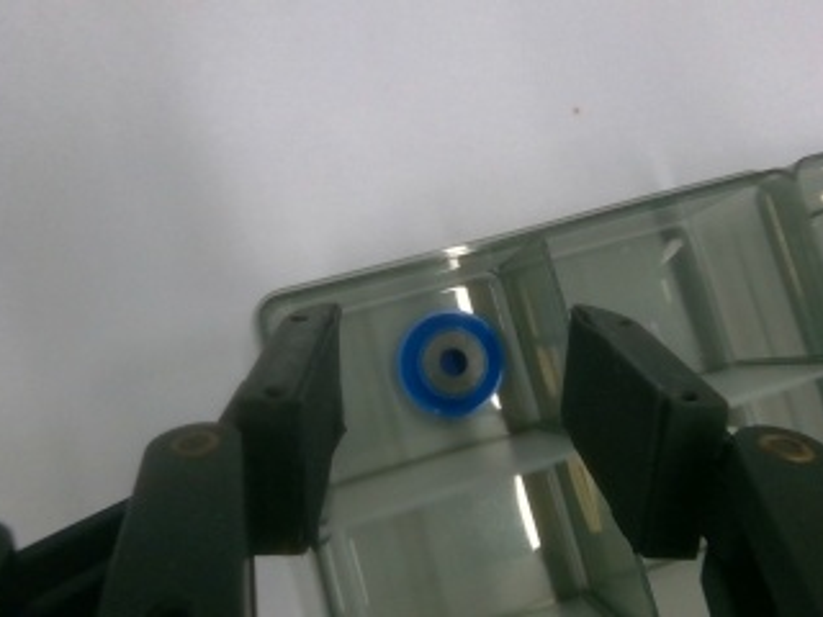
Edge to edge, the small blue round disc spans 29 mm.
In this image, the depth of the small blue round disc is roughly 153 mm.
